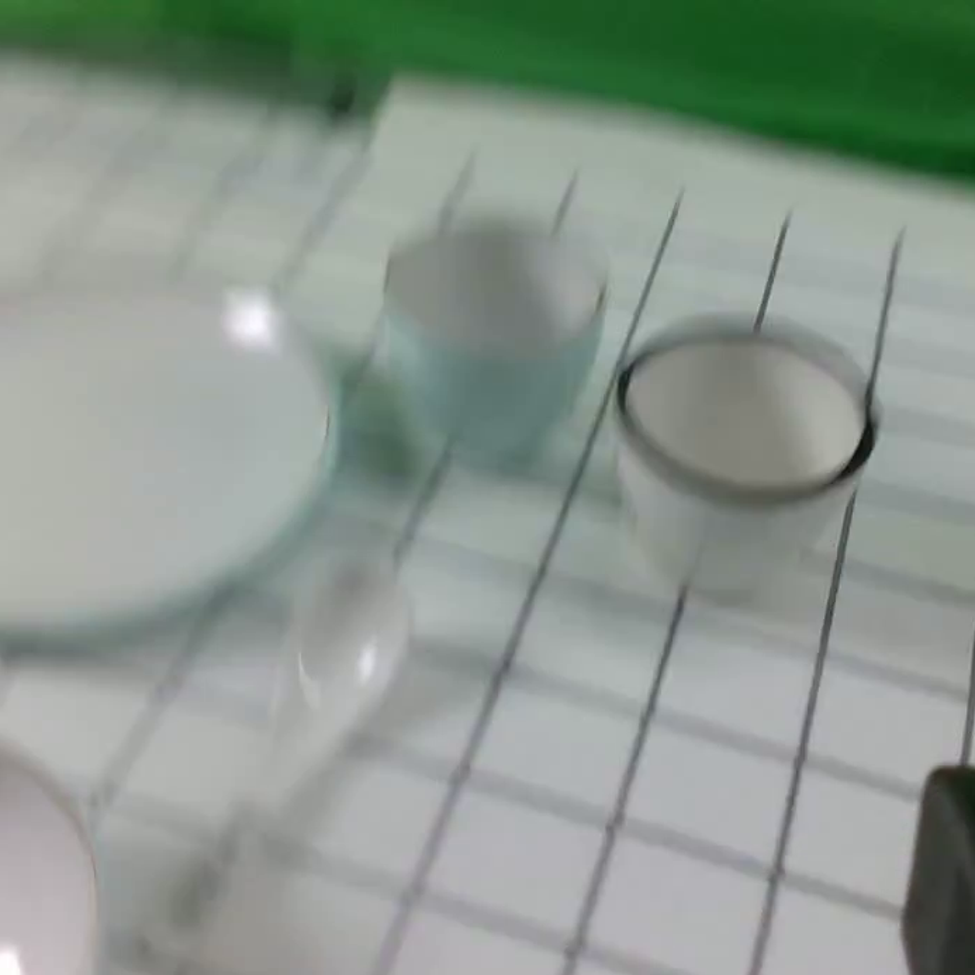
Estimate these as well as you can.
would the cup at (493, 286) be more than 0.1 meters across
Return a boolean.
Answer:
false
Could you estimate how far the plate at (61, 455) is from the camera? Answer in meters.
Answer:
About 0.442 meters.
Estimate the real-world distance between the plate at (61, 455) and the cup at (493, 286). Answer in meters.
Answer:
Close to 0.160 meters.
